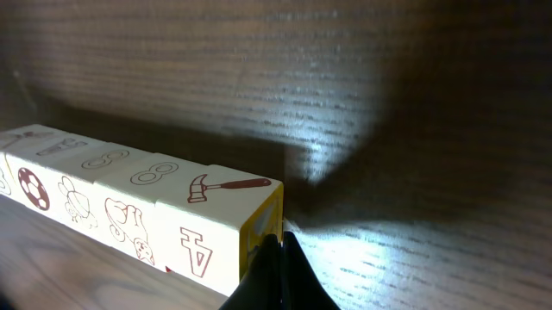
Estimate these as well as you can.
open gripper how much for the whitish block at (x=219, y=214)? Measure in m. A rough figure will do. Number only.
0.03
camera to the whitish block at (x=219, y=214) distance pls
Measure in m. A rough figure will do. Number only.
0.08
How far into the scene is the hammer-picture block at (x=186, y=214), counting from the camera? Measure in m. A rough figure will do. Number only.
0.08
